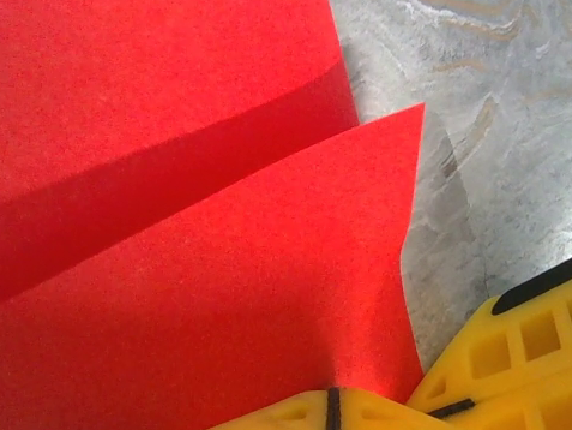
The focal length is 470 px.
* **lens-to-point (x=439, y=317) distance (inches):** 4
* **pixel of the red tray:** no red tray visible
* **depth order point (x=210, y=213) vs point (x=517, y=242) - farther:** point (x=517, y=242)
